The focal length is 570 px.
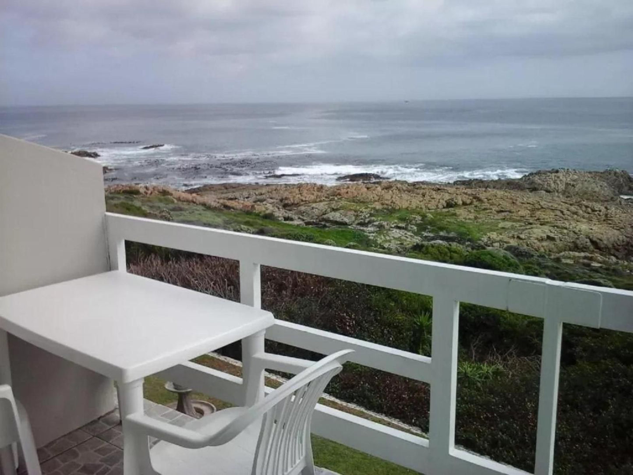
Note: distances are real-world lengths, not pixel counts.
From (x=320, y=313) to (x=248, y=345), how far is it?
1573 millimetres

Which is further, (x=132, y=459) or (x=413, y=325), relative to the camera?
(x=413, y=325)

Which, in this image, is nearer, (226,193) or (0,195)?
(0,195)

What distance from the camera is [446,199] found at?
3.70 metres

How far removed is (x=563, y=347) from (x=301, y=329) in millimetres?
1369

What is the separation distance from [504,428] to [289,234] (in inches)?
82.7

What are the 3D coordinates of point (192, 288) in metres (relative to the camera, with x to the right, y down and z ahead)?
(-0.87, 0.36, 4.04)

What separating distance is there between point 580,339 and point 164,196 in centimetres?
329

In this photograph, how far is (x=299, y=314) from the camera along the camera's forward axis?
12.1 ft

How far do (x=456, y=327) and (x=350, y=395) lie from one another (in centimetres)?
129

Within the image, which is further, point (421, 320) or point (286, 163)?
point (286, 163)

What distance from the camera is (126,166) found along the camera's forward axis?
15.7ft

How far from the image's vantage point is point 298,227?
4227mm

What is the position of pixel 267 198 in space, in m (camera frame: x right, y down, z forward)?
(-0.37, -0.29, 4.32)

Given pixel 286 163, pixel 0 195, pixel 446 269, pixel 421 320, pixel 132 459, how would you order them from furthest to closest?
pixel 286 163 → pixel 421 320 → pixel 0 195 → pixel 446 269 → pixel 132 459

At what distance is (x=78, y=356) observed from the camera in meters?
1.76

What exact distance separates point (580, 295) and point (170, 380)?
1962 mm

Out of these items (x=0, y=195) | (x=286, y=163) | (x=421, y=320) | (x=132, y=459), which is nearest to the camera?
(x=132, y=459)

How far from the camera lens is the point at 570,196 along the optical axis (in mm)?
3324

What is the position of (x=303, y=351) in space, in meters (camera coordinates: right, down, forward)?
(-0.08, 0.67, 3.36)

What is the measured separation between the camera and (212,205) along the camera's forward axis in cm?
452

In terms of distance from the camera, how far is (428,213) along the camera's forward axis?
3.81 metres

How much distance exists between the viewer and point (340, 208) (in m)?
4.06
